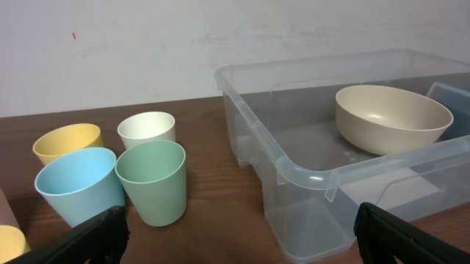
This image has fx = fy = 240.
1. Which half of the picture would contain the white cup seen at x=149, y=127, left or right, after a flip that keeps the left and right edges where they are?
Left.
2. Suppose the light blue cup seen at x=76, y=193 is to be moved into the white cup seen at x=149, y=127's column of the photo. Is the needed shift toward the right?
Yes.
3. If objects in the photo were listed from top to bottom, which of the yellow cup seen at x=76, y=136 or the light blue cup seen at x=76, y=193 would come earlier?
The yellow cup.
4. For a viewer looking at a mirror reflection of this photo, which item sits on the left-hand side, the pale green cup seen at x=150, y=166 or the yellow cup seen at x=76, y=136?
The pale green cup.
5. If you're looking at the light blue cup seen at x=76, y=193 in the image and want to look at the pale green cup seen at x=150, y=166 next, which way do you shift your gaze, left or right?
Right.
6. Once the picture is rotated 180 degrees, which would have the smaller top-origin y pixel value, the white cup seen at x=149, y=127 or the light blue cup seen at x=76, y=193?
The light blue cup.
